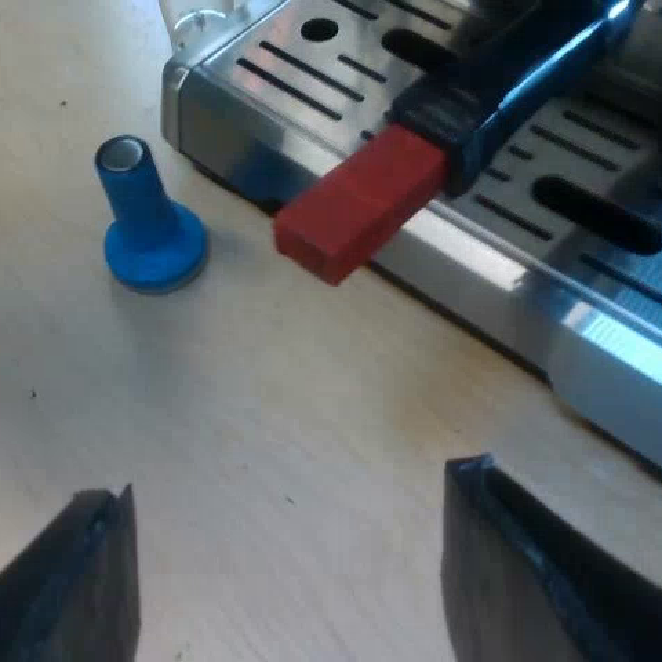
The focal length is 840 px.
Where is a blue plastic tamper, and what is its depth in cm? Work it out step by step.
Pixel: (149, 221)
Edges: (95, 160), (183, 284)
Size in pixels = √((183 - 95)² + (284 - 160)²) = 152 px
Real size ≈ 7.2 cm
Distance = focal length × real size / size in pixels = 840 × 7.2 / 152 = 39.8 cm
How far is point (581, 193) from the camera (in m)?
0.346
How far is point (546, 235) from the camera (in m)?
0.334
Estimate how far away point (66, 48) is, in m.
0.519
